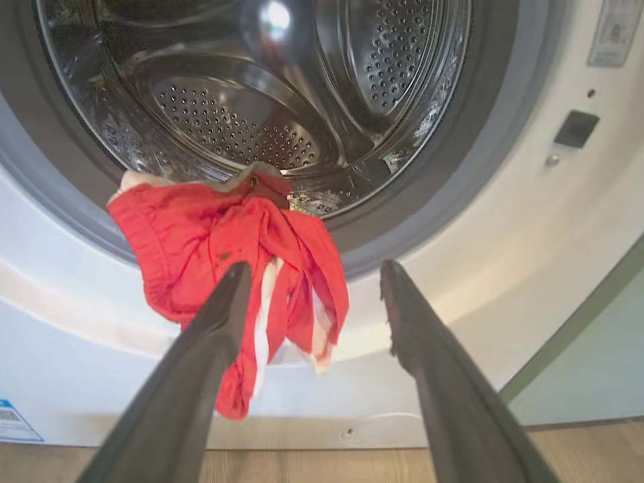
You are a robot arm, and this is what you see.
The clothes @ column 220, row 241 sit 9 in from the camera.
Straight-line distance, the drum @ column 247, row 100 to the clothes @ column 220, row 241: 14 in.
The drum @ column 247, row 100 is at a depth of 20 in.
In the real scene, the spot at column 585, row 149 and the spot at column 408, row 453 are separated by 19 in, point to point.
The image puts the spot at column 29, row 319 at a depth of 10 in.
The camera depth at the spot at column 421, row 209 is 9 in.
